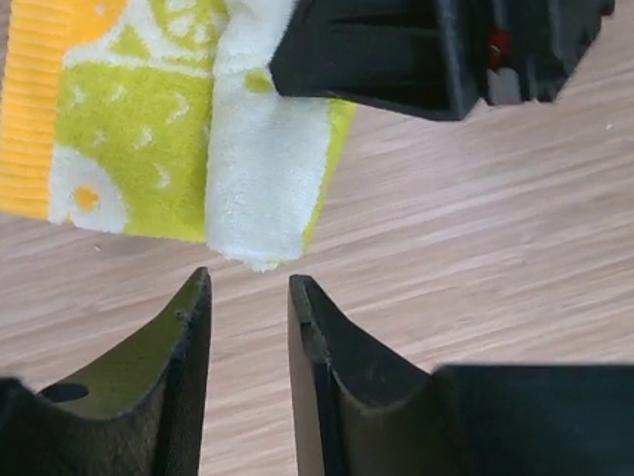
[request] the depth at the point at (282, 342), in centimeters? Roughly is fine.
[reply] 26 centimeters.
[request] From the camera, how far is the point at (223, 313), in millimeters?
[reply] 253 millimeters.
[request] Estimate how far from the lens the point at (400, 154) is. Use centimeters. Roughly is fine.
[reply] 24 centimeters.
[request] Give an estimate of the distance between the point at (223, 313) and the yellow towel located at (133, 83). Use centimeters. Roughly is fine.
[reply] 10 centimeters.
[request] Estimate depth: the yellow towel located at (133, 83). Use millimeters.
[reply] 205 millimeters.
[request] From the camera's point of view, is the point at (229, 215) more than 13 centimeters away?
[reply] Yes.
